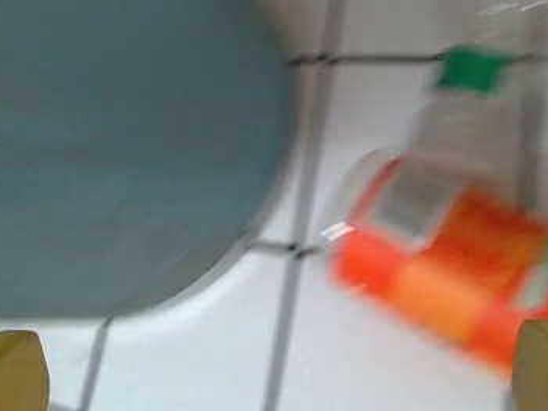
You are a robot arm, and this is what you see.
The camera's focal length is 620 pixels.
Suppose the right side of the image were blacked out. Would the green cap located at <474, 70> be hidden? yes
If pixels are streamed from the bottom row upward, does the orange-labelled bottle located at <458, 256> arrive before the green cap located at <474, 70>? yes
